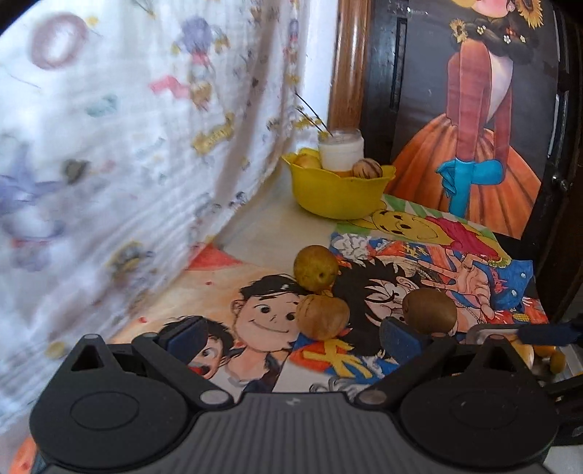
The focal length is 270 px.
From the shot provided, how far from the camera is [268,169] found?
1.335 ft

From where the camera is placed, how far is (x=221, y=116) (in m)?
0.222

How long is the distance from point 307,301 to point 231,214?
0.522 ft

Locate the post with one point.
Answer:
(348, 62)

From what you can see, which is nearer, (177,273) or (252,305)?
(177,273)

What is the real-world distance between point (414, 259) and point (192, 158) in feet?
1.083

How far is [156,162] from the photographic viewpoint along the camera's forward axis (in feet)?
0.540

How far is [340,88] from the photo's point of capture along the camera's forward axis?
51.6 centimetres

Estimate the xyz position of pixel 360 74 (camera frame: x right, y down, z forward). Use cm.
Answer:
(14.6, -39.6, 49.1)

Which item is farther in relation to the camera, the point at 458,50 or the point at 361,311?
the point at 458,50

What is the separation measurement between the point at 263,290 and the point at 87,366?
0.243m

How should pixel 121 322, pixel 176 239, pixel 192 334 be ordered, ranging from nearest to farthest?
pixel 192 334
pixel 121 322
pixel 176 239

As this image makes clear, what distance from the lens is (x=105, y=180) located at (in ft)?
0.416

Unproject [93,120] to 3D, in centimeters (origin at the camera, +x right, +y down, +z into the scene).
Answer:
(-11.0, -7.3, 10.4)

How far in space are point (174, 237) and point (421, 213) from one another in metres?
0.526

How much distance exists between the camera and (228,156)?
0.262 metres

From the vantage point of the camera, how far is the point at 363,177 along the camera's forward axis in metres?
0.409

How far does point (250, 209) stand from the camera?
44.7cm
